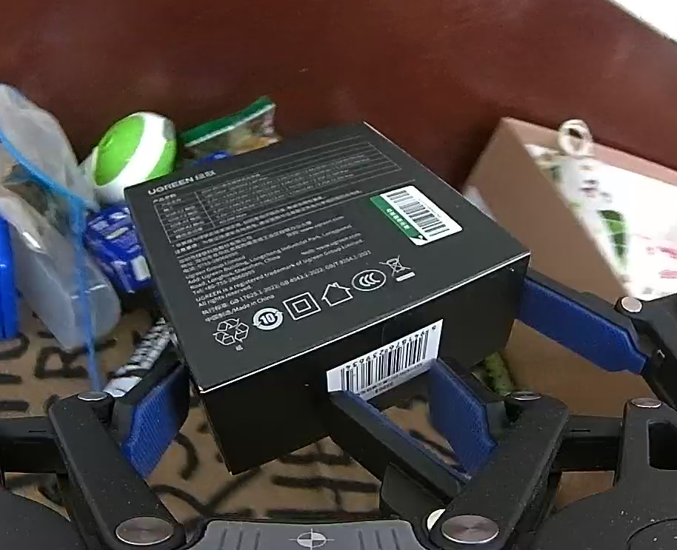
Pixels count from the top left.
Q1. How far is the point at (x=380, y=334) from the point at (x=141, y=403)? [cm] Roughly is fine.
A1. 6 cm.

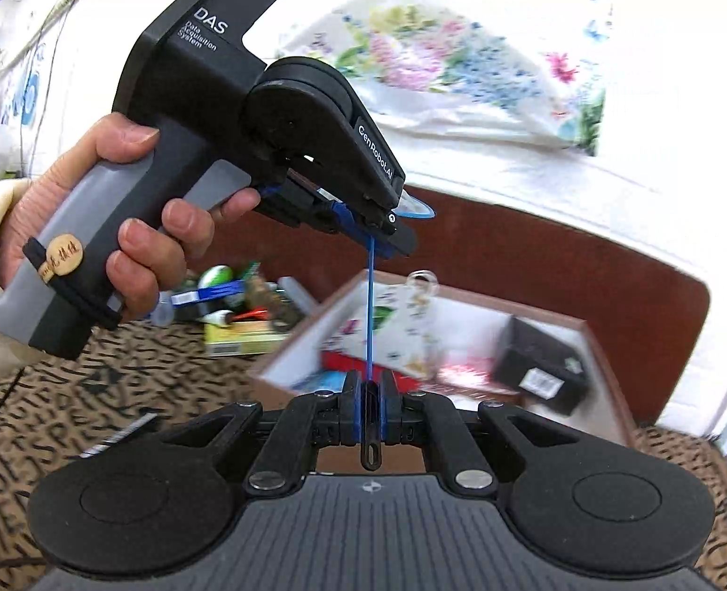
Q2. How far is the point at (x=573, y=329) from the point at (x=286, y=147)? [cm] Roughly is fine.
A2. 40 cm.

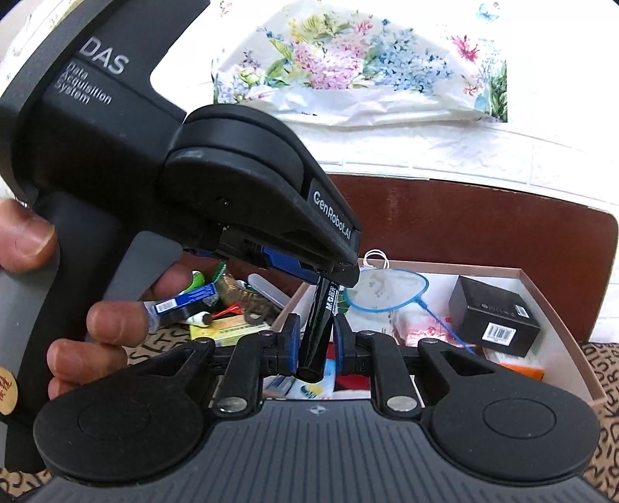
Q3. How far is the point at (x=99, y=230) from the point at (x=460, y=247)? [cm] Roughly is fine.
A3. 40 cm.

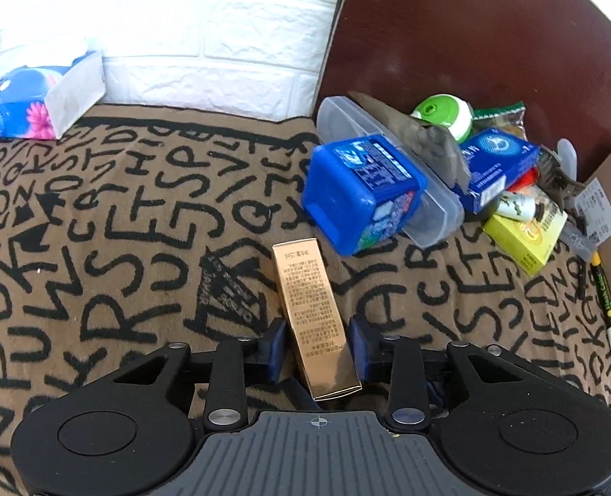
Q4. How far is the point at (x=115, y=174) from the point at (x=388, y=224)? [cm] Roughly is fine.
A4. 20 cm.

